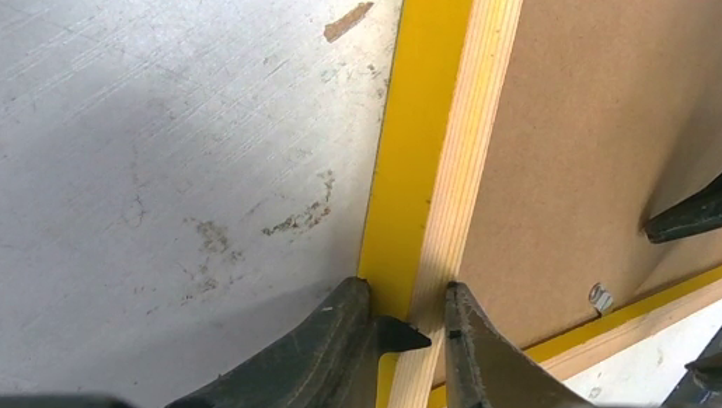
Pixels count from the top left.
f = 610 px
In this photo, of the surface at 142,185 and the surface at 613,244, the one closer to the camera is the surface at 142,185.
For the surface at 687,34 versus the surface at 27,311, the deeper object is the surface at 687,34.
Of the surface at 41,368 and the surface at 652,97, the one in front from the camera's view is the surface at 41,368.
A string stretched from the surface at 652,97 to the surface at 613,244 would measure 54 mm.
